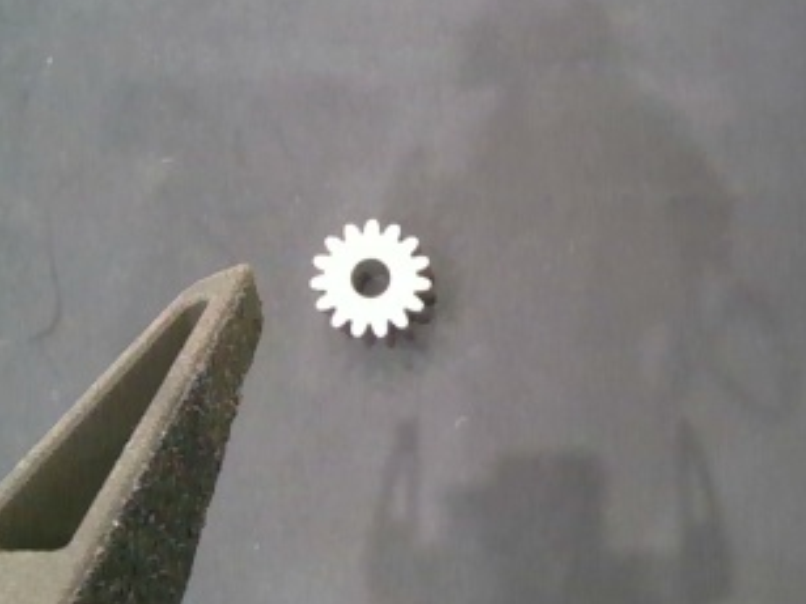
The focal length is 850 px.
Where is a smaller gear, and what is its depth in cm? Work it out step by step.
Pixel: (372, 281)
Edge pixels: (322, 293), (429, 266)
Size in pixels = √((429 − 322)² + (293 − 266)²) = 110 px
Real size ≈ 3.9 cm
Depth = focal length × real size ÷ size in pixels = 850 × 3.9 ÷ 110 = 30.1 cm
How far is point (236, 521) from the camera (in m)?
0.32
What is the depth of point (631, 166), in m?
0.33
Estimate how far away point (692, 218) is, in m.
0.33
